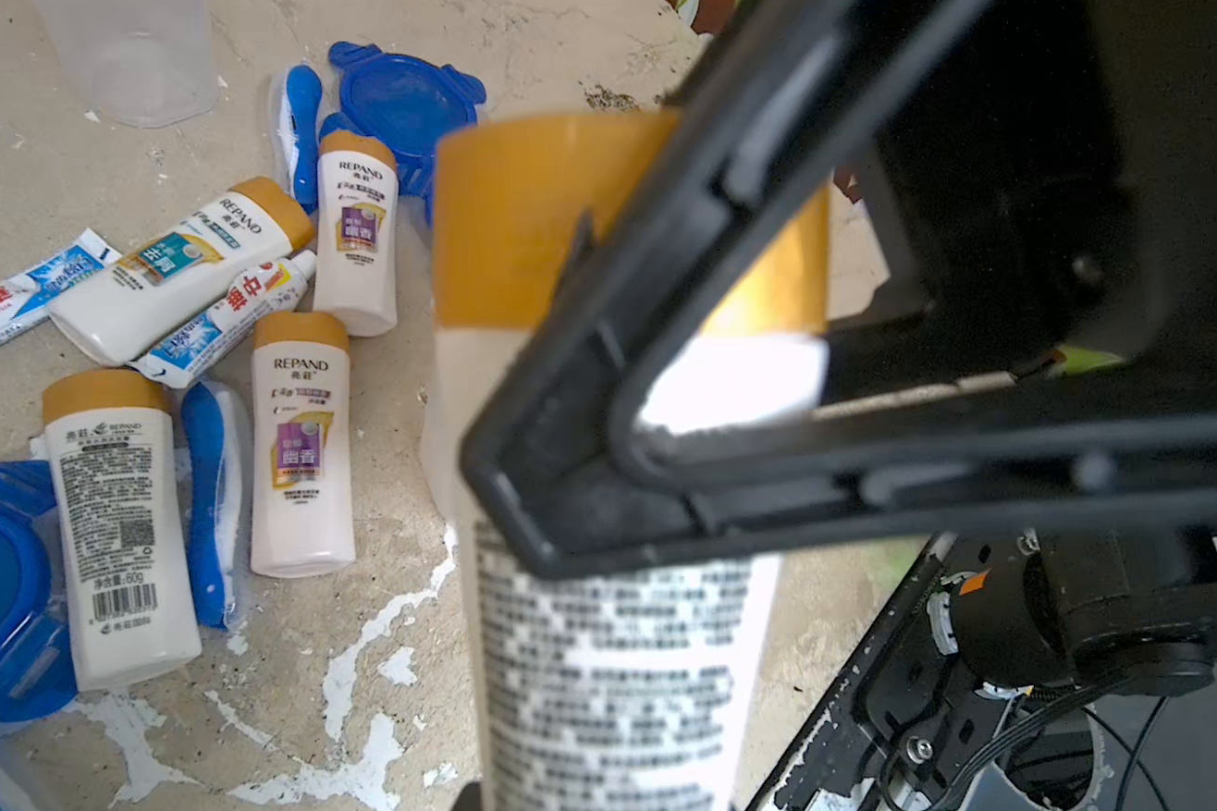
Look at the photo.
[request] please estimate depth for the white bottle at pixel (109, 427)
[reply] 24.9 centimetres
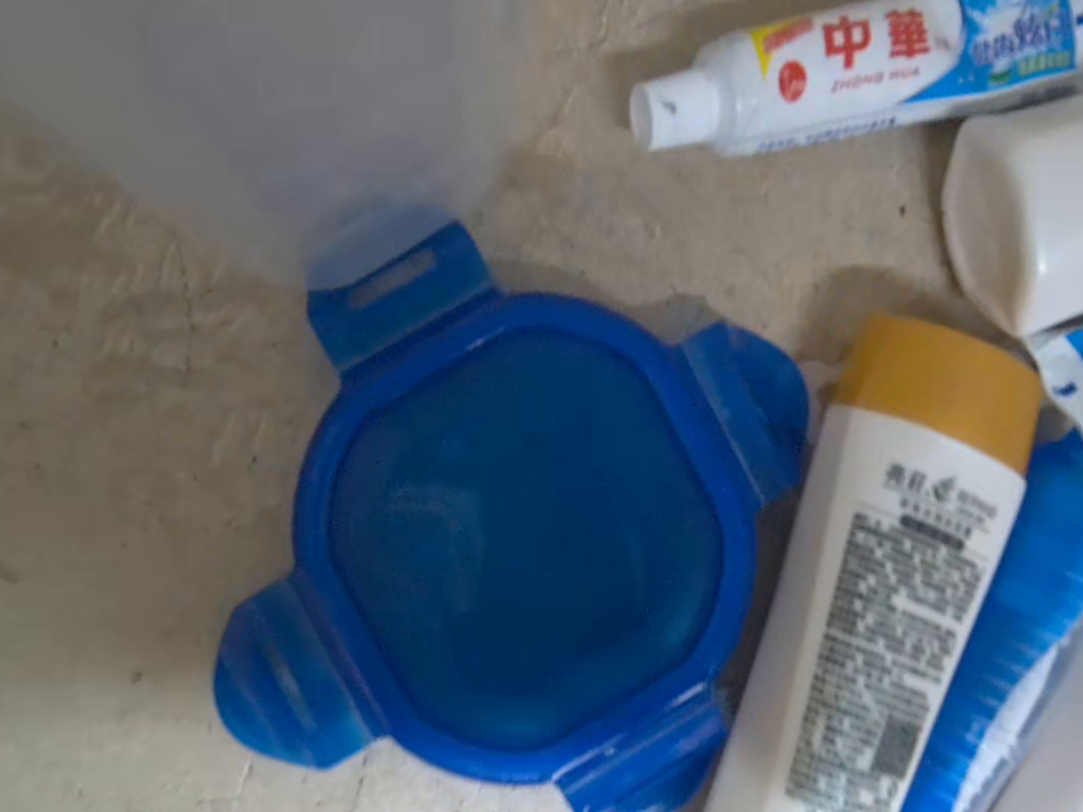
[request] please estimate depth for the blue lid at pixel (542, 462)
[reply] 14.7 centimetres
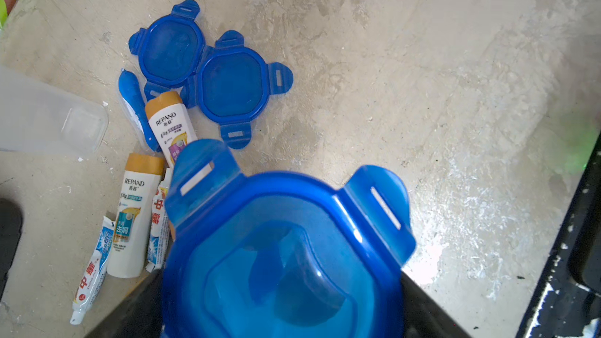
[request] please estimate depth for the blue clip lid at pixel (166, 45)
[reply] 29.8 centimetres
